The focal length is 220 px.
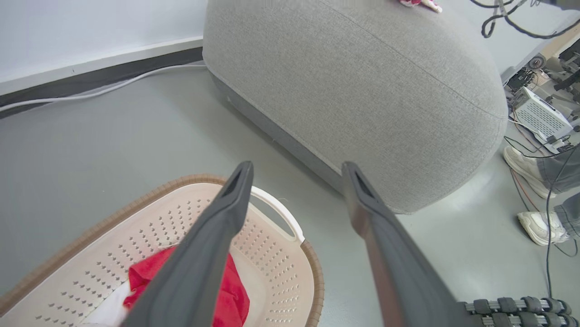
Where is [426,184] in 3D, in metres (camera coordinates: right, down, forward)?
(0.196, 0.040, 0.308)

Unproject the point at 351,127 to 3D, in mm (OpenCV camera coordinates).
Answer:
(93, -42, 321)

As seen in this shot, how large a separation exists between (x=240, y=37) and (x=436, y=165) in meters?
0.347

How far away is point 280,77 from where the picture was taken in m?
0.350

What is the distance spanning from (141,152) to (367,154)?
37.2 cm

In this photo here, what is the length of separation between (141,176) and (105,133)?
0.354 ft

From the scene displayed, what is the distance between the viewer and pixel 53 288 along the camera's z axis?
175 millimetres

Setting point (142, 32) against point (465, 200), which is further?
point (465, 200)

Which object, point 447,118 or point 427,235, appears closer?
point 447,118

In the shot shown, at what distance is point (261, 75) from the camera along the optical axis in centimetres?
36.8

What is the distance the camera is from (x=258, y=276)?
319mm

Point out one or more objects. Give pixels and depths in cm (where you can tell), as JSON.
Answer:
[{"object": "perforated equipment box", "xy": [541, 119]}, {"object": "grey seat", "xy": [363, 81], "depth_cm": 29.2}, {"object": "white cable", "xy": [113, 88]}]

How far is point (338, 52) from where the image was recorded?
29.5 cm

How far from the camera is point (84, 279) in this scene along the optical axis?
0.203 m

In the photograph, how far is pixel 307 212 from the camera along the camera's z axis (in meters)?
0.421

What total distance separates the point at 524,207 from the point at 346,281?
76.7 cm

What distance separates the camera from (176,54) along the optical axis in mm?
528

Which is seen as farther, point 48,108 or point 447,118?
point 48,108
